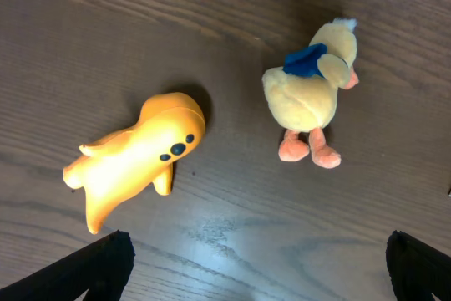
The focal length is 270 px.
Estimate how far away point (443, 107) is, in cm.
30.7
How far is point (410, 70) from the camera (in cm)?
30.6
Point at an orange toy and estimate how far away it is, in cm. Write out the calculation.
Position in the image: (124, 162)
Edges: (86, 196), (202, 116)
Size in the image = sqrt((202 - 86)^2 + (196 - 116)^2) = 141 px
Actual size ≈ 12.8 cm
Depth = focal length * actual size / size in the image = 270 * 12.8 / 141 = 24.5 cm
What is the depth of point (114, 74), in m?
0.302
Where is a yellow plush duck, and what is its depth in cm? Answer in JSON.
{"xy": [301, 84], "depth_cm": 24.4}
